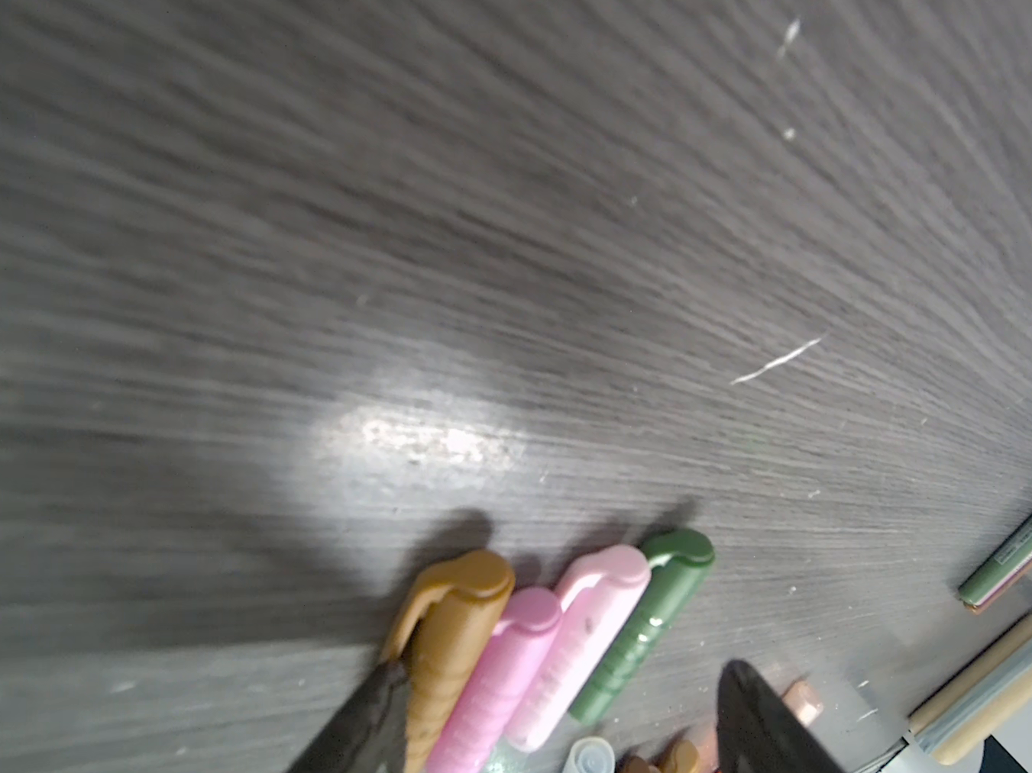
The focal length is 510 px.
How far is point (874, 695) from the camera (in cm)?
38.4
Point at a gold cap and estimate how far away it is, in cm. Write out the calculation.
Pixel: (448, 639)
Edge pixels: (387, 637), (468, 679)
Size in the image = sqrt((468 - 387)^2 + (679 - 637)^2) = 91 px
True size ≈ 1.8 cm
Distance from the camera = focal length * true size / size in the image = 510 * 1.8 / 91 = 10.1 cm
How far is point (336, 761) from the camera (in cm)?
6.9
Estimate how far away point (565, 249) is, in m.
0.073
